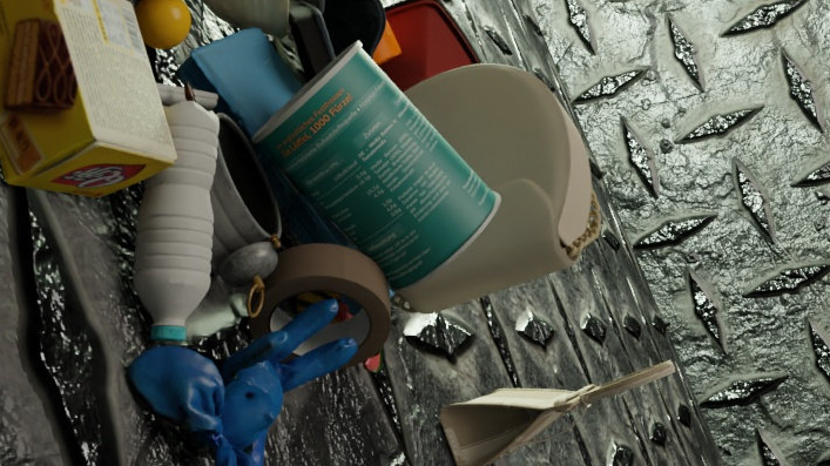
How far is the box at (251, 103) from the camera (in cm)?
83.8
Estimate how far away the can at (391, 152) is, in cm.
73.7
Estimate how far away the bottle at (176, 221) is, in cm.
62.3
